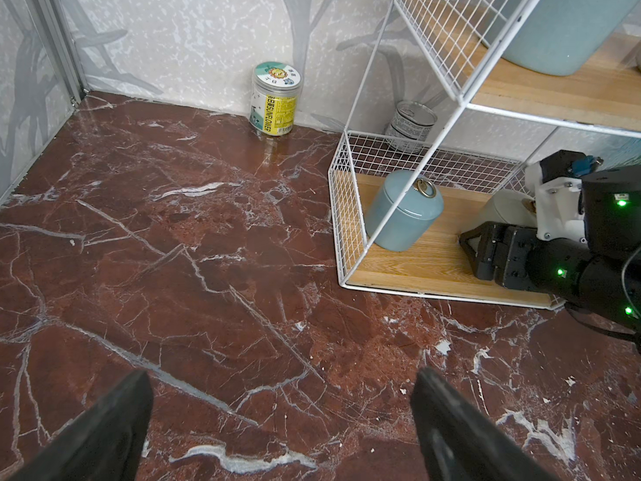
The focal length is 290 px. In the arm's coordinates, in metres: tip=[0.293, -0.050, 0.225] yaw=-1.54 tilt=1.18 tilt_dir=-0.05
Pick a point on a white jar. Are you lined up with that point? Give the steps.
White jar: pixel (278, 81)
Spot straight below the gripper: (237, 447)
Gap right in the image ≈ 0.020 m
Gap up in the image ≈ 0.433 m
Image right, in the arm's axes = (cos(yaw), sin(yaw)) = (cos(-1.54), sin(-1.54)) = (0.031, -1.000)
Image up, in the arm's axes = (-sin(yaw), cos(yaw)) = (1.000, 0.031)
Move = gap right · image right + gap up · image up = 0.020 · (0.031, -1.000) + 0.433 · (1.000, 0.031) = (0.434, -0.007) m
Target = tip + move = (0.293, -0.050) + (0.434, -0.007) = (0.727, -0.057) m
Distance to move = √(0.434² + (-0.007)²) = 0.434 m
Lined up (within 0.02 m)? 0.434 ≥ 0.02, so no
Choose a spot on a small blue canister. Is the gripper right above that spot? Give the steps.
Small blue canister: pixel (420, 207)
Spot straight below the gripper: (237, 447)
Gap right in the image ≈ 0.187 m
Gap up in the image ≈ 0.205 m
Image right, in the arm's axes = (cos(yaw), sin(yaw)) = (cos(-1.54), sin(-1.54)) = (0.031, -1.000)
Image up, in the arm's axes = (-sin(yaw), cos(yaw)) = (1.000, 0.031)
Move = gap right · image right + gap up · image up = 0.187 · (0.031, -1.000) + 0.205 · (1.000, 0.031) = (0.211, -0.181) m
Target = tip + move = (0.293, -0.050) + (0.211, -0.181) = (0.504, -0.231) m
Distance to move = √(0.211² + (-0.181)²) = 0.278 m
Lined up (within 0.02 m)? 0.278 ≥ 0.02, so no
